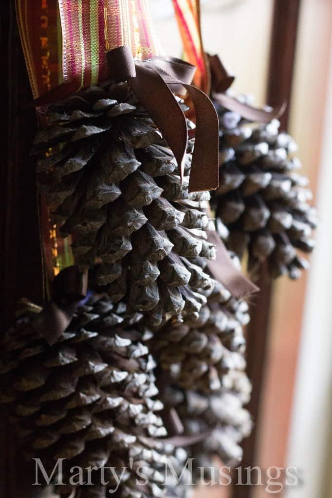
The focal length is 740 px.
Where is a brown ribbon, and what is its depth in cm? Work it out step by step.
Pixel: (165, 109)
Edge pixels: (107, 58), (218, 153)
Size in the image = sqrt((218 - 107)**2 + (153 - 58)**2) = 146 px
Real size ~ 7.5 cm
Depth = focal length * real size / size in the image = 740 * 7.5 / 146 = 38.0 cm
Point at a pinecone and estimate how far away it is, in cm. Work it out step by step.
Pixel: (124, 200)
Edge pixels: (73, 96), (182, 313)
Size in the image = sqrt((182 - 73)**2 + (313 - 96)**2) = 243 px
Real size ~ 12.4 cm
Depth = focal length * real size / size in the image = 740 * 12.4 / 243 = 37.8 cm
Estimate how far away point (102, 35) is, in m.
0.404
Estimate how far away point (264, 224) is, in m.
0.472
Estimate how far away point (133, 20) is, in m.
0.413
